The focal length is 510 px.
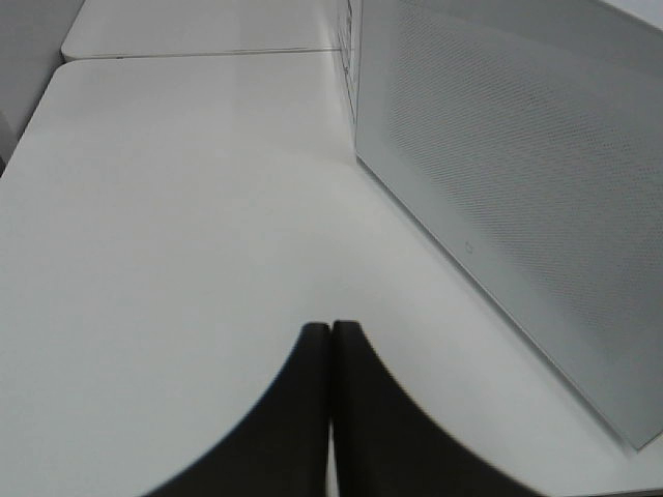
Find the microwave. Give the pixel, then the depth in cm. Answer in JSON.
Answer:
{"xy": [519, 176], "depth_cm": 30.9}

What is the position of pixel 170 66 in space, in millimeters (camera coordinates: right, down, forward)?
(-201, -201, 649)

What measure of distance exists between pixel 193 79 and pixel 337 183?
0.256 m

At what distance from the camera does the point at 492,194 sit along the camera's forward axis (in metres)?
0.338

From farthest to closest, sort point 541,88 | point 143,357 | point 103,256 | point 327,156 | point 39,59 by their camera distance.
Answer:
point 39,59
point 327,156
point 103,256
point 143,357
point 541,88

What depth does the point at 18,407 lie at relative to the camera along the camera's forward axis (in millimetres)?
363

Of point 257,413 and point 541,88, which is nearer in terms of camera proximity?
point 257,413

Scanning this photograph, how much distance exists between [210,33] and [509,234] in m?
0.528

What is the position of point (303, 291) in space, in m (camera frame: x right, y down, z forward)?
(-0.022, 0.055, 0.424)

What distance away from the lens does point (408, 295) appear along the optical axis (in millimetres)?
419

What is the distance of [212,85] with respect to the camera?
620 millimetres

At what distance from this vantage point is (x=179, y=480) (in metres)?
0.061

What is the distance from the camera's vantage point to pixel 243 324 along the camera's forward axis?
1.327ft

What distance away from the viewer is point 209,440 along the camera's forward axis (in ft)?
1.136

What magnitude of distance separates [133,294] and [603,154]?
35.5cm

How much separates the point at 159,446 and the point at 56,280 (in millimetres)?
180

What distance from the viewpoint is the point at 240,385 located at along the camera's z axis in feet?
1.218

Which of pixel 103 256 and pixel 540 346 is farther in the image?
pixel 103 256
